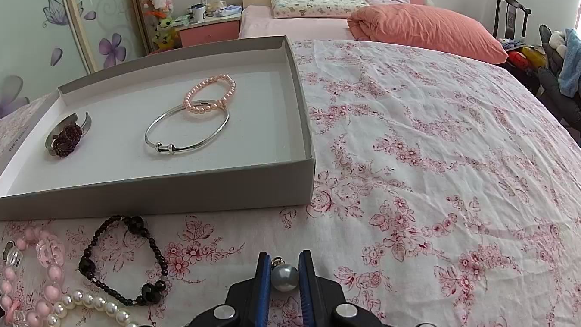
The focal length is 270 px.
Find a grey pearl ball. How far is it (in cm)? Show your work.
Pixel: (284, 275)
Edges: (284, 263), (284, 292)
Size in the image = 292 - 263 = 29 px
Physical size ≈ 1.3 cm
Depth = focal length · physical size / size in the image = 270 · 1.3 / 29 = 12.1 cm
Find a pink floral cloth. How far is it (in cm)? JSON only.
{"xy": [456, 210], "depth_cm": 14.4}
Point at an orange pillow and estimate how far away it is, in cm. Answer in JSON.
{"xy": [396, 23], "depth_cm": 82.6}
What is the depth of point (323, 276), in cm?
12.4
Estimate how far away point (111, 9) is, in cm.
120.7
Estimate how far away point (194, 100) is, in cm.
23.0
